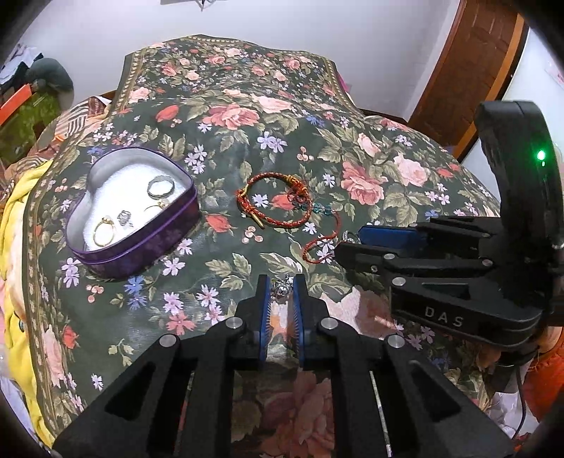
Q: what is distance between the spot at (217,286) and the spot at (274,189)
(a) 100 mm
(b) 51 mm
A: a
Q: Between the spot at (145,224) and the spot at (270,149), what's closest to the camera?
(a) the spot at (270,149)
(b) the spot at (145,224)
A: b
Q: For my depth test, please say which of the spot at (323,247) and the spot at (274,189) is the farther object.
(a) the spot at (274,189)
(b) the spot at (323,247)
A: a
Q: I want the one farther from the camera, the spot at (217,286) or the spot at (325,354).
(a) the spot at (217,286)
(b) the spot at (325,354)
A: a
